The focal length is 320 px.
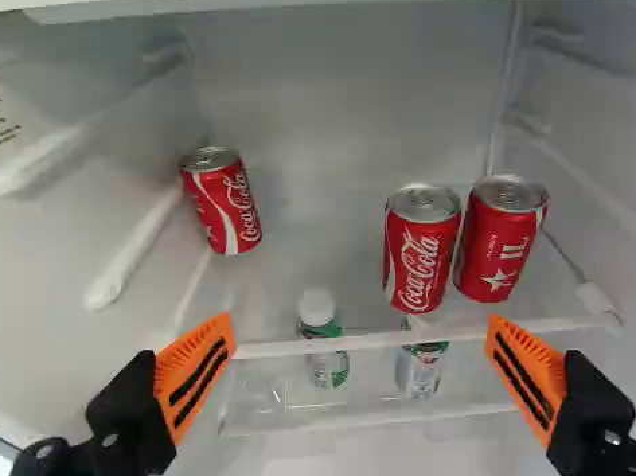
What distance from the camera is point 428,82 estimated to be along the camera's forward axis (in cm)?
39.0

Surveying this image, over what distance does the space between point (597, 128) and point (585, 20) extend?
0.10 meters

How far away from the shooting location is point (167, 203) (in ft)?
1.02

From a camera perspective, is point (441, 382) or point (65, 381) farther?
point (441, 382)

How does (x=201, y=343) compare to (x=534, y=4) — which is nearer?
(x=201, y=343)

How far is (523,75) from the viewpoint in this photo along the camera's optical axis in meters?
0.36

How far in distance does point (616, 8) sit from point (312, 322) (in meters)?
0.38

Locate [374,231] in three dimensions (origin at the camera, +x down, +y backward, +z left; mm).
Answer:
(-9, -503, -90)

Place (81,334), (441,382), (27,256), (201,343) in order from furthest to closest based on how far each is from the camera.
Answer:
(441,382)
(81,334)
(27,256)
(201,343)

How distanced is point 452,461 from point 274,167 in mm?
539

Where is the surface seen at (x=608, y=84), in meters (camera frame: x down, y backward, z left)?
(-0.129, -0.240, -0.240)

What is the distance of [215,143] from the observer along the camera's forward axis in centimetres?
43.4

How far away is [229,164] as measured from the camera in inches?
12.45

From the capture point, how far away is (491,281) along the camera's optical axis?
0.845 feet

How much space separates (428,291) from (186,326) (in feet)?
0.74

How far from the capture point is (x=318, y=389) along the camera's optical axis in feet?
1.40

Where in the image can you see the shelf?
[367,340]

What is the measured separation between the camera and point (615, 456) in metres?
0.08
